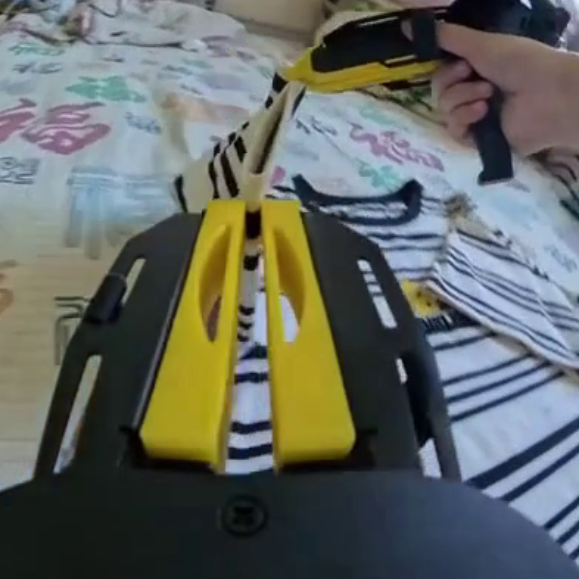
Which one is farther, camera-wise: pixel [575, 276] or pixel [305, 439]?
Answer: Pixel [575, 276].
How far away does pixel [86, 36] sit from the point where this was shot?
Answer: 91.4 cm.
From this vantage point, how far off is pixel [53, 270]?
Answer: 31.0 cm.
I'd like the distance from the camera to pixel [441, 249].
Answer: 50.9 cm.
Measure pixel [86, 36] to pixel [53, 270], straight line.
Answer: 98.1 cm.
